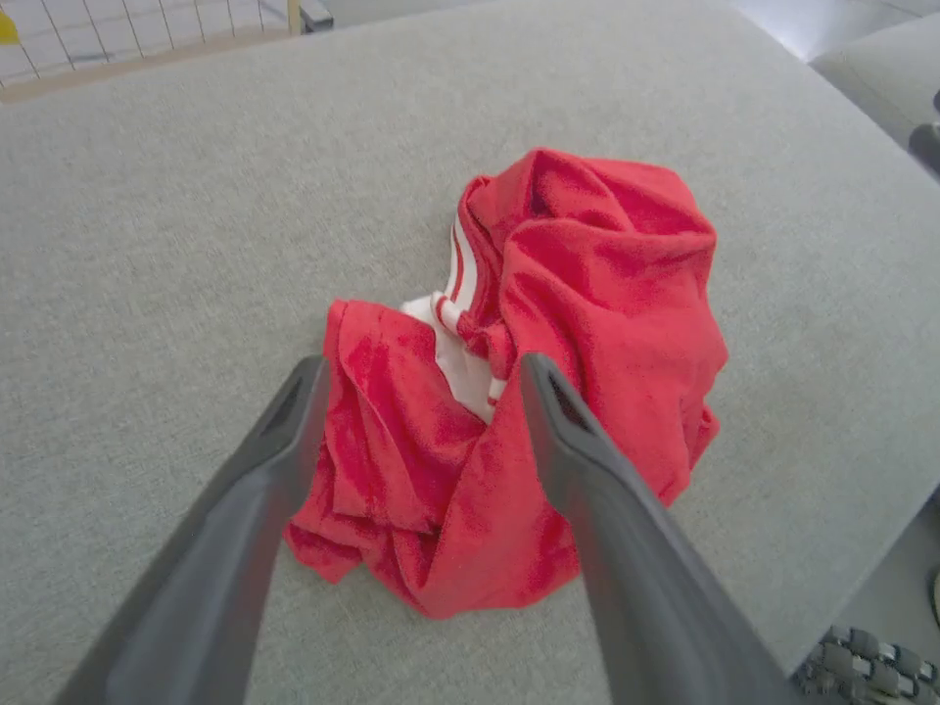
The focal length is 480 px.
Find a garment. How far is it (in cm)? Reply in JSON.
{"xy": [594, 284], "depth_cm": 18.5}
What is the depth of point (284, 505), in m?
0.081
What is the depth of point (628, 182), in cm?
21.3
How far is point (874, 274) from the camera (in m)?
0.322
